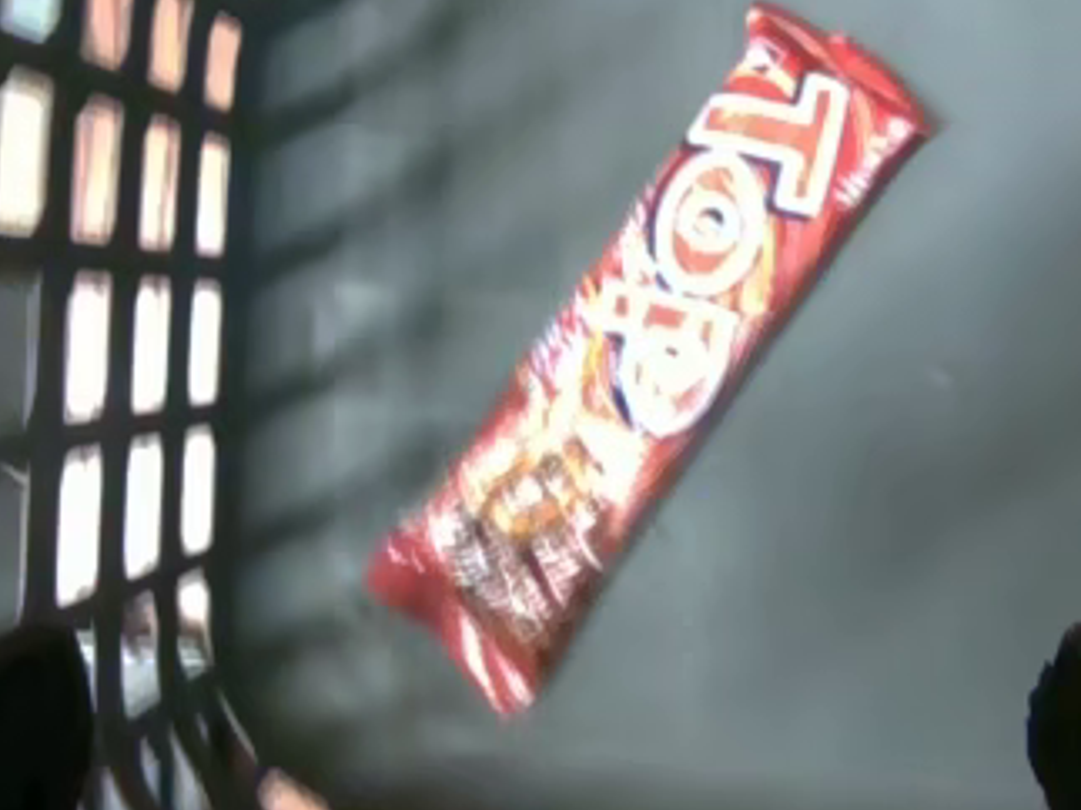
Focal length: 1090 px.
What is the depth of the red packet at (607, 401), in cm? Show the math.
Actual span ≈ 17.4 cm
Edges: (442, 638), (855, 48)
Span in the image = √((855 - 442)² + (638 - 48)²) = 720 px
Distance from the camera = focal length · actual span / span in the image = 1090 · 17.4 / 720 = 26.3 cm
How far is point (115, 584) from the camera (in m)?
0.227
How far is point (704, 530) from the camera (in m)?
0.270
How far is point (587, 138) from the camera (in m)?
0.275
